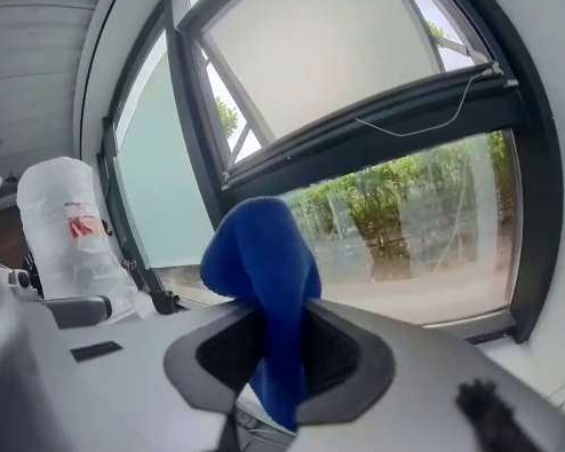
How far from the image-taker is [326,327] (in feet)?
0.24

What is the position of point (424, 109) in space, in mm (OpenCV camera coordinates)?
(280, -222, 233)

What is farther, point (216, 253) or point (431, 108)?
point (431, 108)

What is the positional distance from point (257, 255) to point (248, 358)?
5.9 centimetres

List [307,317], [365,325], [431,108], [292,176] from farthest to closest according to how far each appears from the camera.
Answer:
[292,176], [431,108], [307,317], [365,325]

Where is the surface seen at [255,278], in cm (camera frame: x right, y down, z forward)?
(-1.5, 3.0, 9.6)

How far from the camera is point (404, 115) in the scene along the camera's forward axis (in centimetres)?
25.7

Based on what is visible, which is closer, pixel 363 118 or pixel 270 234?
pixel 270 234

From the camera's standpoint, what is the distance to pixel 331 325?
7.0 centimetres

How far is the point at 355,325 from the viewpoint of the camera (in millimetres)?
65

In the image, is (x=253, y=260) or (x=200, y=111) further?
(x=200, y=111)

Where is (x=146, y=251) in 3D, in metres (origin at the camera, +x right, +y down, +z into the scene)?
(-1.410, 0.287, 1.537)

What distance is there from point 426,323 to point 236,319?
27.82 inches

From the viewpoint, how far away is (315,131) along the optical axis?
352 millimetres

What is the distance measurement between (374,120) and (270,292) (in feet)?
1.20

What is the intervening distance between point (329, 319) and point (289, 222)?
0.189 ft

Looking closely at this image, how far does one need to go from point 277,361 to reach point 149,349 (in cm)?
7.4

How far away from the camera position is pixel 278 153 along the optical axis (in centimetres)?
41.2

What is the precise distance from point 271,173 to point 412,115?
363mm

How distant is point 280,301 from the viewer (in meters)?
0.09

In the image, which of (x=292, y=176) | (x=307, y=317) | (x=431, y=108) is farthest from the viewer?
(x=292, y=176)

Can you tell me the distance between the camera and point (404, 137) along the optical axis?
281 millimetres

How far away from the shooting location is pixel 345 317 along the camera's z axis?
0.241 ft
